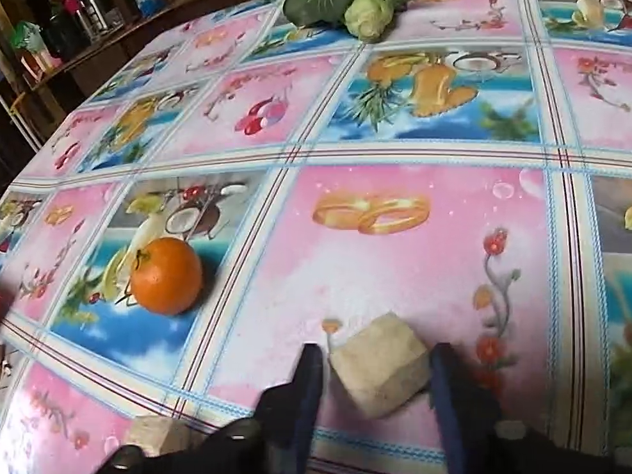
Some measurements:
To drag a cursor across this photo from the orange at (166, 276) to the pale beige cube-like chunk, which way would you move the mouse, right or left?
Answer:
right
After the wrist spins the camera half a turn around its viewing axis, where would the pale beige cube-like chunk be relative to the orange at (166, 276): left or right?
Answer:
left
